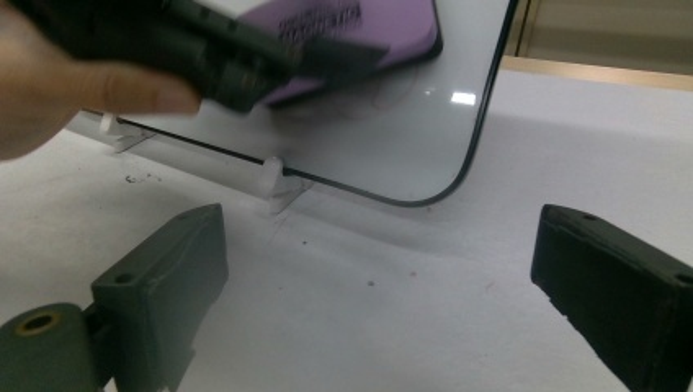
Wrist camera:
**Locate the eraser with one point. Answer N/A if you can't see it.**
(352, 36)

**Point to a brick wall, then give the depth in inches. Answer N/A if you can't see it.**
N/A

